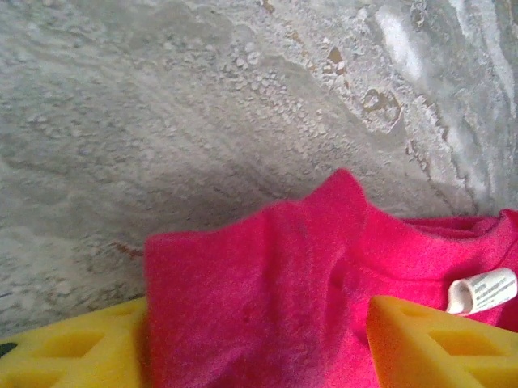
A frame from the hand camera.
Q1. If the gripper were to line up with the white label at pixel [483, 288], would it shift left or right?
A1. Looks like right.

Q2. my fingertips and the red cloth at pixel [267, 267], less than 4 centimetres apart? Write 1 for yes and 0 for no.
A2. 1

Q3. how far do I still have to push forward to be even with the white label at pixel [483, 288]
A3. 24 millimetres along the approach axis.

